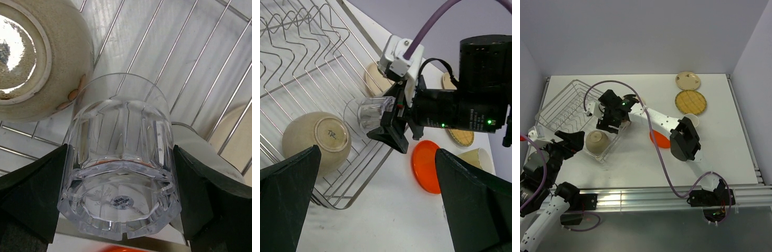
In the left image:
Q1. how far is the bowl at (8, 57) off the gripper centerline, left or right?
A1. About 6.4 centimeters left, I think.

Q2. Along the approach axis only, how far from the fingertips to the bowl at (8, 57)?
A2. About 2.4 centimeters along the axis.

